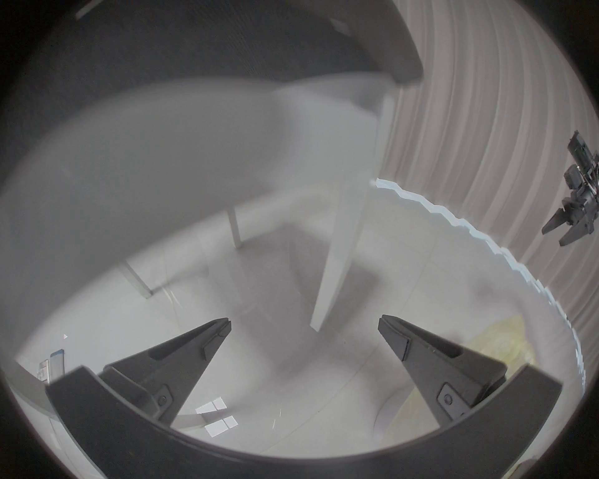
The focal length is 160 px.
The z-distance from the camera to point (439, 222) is 81.4 cm.
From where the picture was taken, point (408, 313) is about 38.7 cm away.
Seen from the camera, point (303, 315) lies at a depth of 38.6 cm.
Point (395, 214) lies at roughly 82.9 cm from the camera.
